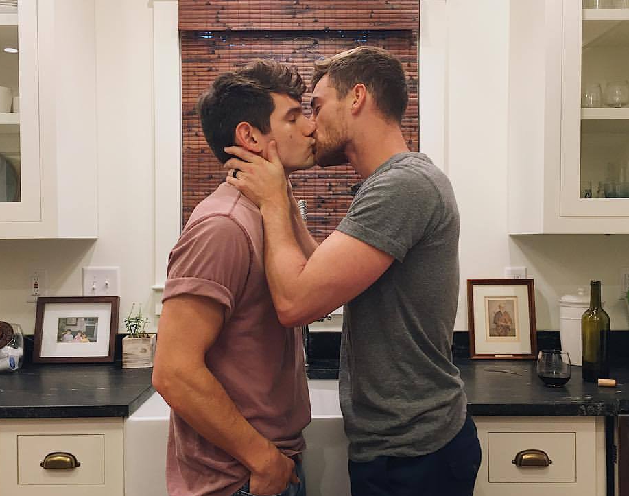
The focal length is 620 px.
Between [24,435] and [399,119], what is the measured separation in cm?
125

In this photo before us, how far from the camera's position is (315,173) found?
2.24 metres

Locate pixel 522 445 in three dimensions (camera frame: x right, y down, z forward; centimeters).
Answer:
(55, 52, 162)

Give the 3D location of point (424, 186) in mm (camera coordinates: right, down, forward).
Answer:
(214, -118, 1190)

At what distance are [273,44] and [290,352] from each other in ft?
4.55

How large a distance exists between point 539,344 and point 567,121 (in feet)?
2.74

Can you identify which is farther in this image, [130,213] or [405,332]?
[130,213]

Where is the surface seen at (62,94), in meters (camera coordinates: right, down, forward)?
(-0.81, -0.49, 1.98)

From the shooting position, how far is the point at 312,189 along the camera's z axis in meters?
2.24

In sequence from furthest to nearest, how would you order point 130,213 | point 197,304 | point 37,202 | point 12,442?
point 130,213 → point 37,202 → point 12,442 → point 197,304

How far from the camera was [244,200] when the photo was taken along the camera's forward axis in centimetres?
118

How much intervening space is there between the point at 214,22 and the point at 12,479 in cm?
160

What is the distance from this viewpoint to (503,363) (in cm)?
214

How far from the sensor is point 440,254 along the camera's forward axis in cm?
123

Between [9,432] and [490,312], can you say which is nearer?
[9,432]

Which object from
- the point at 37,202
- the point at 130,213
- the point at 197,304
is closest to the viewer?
the point at 197,304

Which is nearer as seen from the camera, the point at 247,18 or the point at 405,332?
the point at 405,332

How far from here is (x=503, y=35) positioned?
2.26 metres

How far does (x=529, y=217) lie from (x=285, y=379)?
1225 mm

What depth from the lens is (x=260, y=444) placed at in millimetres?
1108

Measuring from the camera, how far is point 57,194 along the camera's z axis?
194cm

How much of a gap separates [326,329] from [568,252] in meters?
0.95

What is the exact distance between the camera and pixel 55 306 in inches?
89.4
